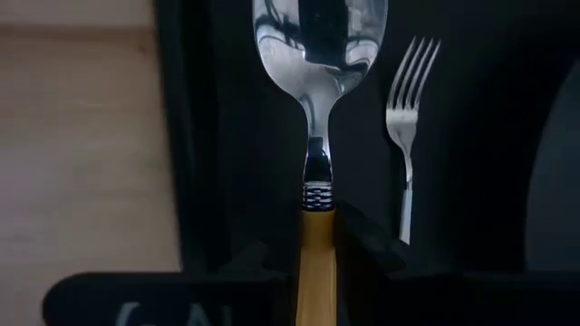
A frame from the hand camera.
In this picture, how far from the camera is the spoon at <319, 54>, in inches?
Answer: around 3.9 inches
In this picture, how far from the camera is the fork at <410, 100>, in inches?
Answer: around 6.6 inches
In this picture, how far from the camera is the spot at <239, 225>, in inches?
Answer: around 5.8 inches
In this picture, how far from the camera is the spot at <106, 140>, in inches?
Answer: around 4.9 inches
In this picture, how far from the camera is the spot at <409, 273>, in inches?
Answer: around 2.3 inches
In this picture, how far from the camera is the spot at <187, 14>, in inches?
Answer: around 5.0 inches
